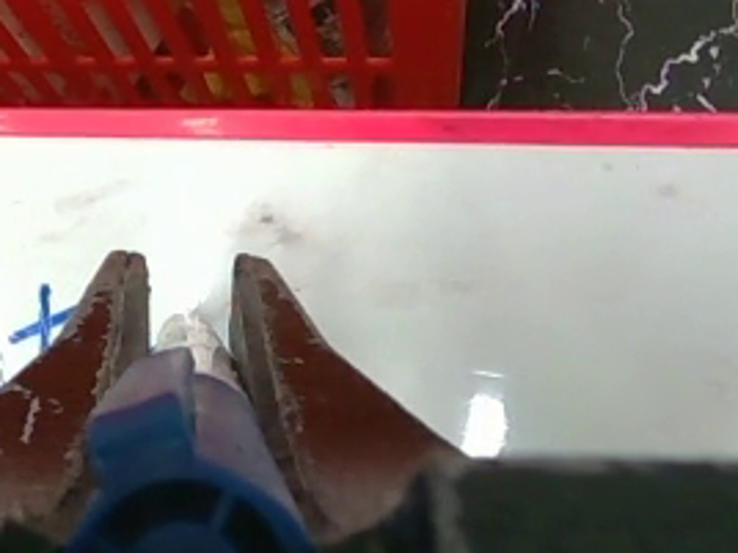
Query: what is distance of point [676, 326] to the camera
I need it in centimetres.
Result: 19.3 centimetres
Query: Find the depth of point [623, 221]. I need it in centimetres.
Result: 19.1 centimetres
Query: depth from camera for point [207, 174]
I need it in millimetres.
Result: 203 millimetres
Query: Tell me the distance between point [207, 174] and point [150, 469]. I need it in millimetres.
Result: 140 millimetres
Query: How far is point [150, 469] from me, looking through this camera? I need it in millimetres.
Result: 68 millimetres
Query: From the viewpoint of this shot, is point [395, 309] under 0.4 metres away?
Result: Yes
